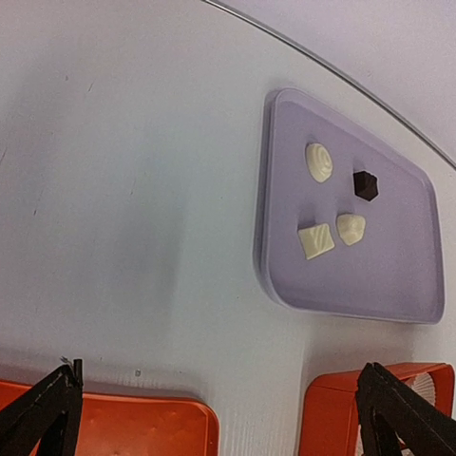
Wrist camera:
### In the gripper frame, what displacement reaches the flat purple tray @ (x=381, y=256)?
0.178 m right, 0.086 m down, 0.218 m forward

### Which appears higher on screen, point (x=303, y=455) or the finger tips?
the finger tips

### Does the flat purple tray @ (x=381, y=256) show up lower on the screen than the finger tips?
no

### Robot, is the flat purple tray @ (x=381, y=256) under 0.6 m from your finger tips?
yes

